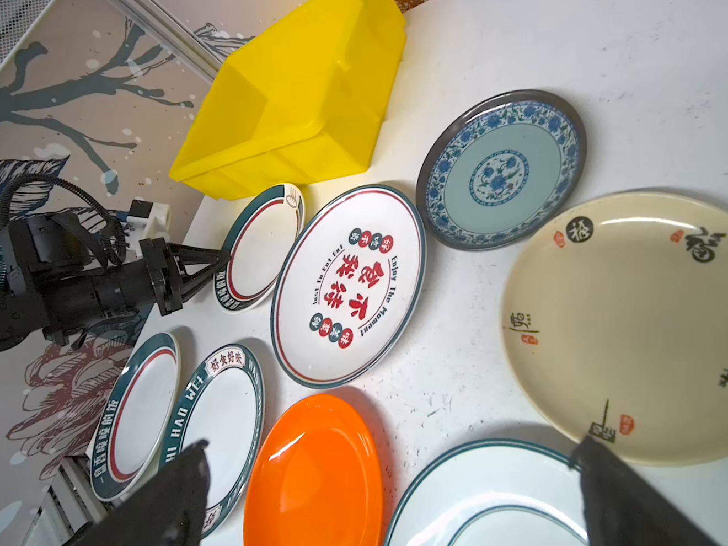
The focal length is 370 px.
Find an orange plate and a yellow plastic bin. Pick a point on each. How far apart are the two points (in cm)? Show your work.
Orange plate: at (314, 496), depth ≈ 30.9 cm
Yellow plastic bin: at (284, 103), depth ≈ 66.9 cm
Difference in the image plane ≈ 45.7 cm
Depth difference = 66.9 - 30.9 = 36.0 cm
Total distance = √(difference in the image plane² + depth difference²) = √(45.7² + 36.0²) = 58.2 cm
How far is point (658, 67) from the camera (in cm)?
28.7
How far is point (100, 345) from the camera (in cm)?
66.5
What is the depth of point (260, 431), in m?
0.36
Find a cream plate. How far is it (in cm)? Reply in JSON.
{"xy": [656, 324], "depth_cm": 22.1}
